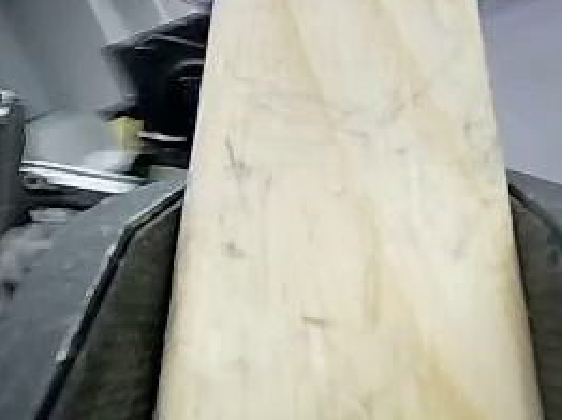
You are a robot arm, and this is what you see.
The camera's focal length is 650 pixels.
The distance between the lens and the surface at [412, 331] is 3 inches.
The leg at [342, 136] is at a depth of 3 inches.
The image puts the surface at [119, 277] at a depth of 3 inches.
